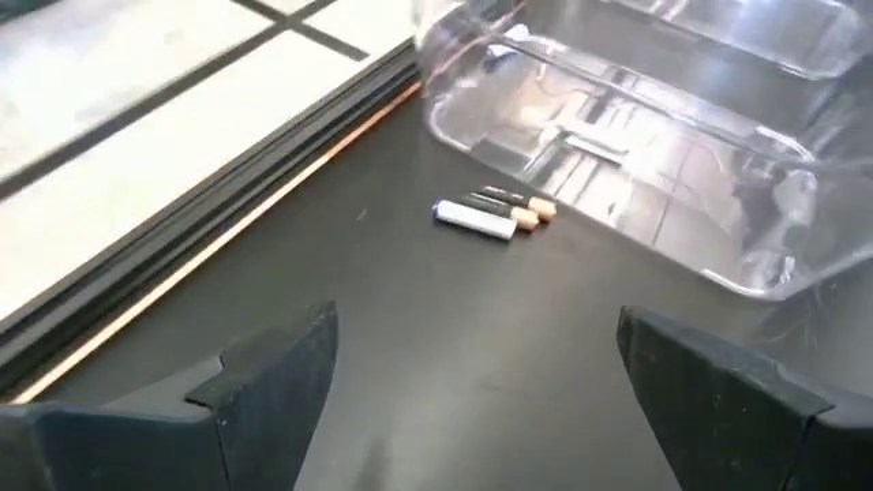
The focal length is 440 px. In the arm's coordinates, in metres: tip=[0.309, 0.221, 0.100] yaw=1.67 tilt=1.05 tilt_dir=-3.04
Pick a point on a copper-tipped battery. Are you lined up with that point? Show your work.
Copper-tipped battery: at (525, 217)
Spot straight below the gripper: (464, 440)
Offset right in the picture ≈ 0.035 m
Offset up in the picture ≈ 0.110 m
Picture right, in the arm's axes = (cos(yaw), sin(yaw)) = (cos(1.67), sin(1.67)) = (-0.099, 0.995)
Picture up, in the arm's axes = (-sin(yaw), cos(yaw)) = (-0.995, -0.099)
Move = offset right × picture right + offset up × picture up = 0.035 × (-0.099, 0.995) + 0.110 × (-0.995, -0.099) = (-0.113, 0.024) m
Target = tip + move = (0.309, 0.221) + (-0.113, 0.024) = (0.196, 0.245) m
Length of the move = √((-0.113)² + 0.024²) = 0.116 m
Lined up (within 0.02 m)? 0.116 ≥ 0.02, so no
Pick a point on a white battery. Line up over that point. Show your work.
White battery: at (453, 213)
Spot straight below the gripper: (464, 440)
Offset right in the picture ≈ -0.003 m
Offset up in the picture ≈ 0.109 m
Picture right, in the arm's axes = (cos(yaw), sin(yaw)) = (cos(1.67), sin(1.67)) = (-0.099, 0.995)
Picture up, in the arm's axes = (-sin(yaw), cos(yaw)) = (-0.995, -0.099)
Move = offset right × picture right + offset up × picture up = -0.003 × (-0.099, 0.995) + 0.109 × (-0.995, -0.099) = (-0.108, -0.014) m
Target = tip + move = (0.309, 0.221) + (-0.108, -0.014) = (0.201, 0.207) m
Length of the move = √((-0.108)² + (-0.014)²) = 0.109 m
Lined up already (within 0.02 m)? 0.109 ≥ 0.02, so no
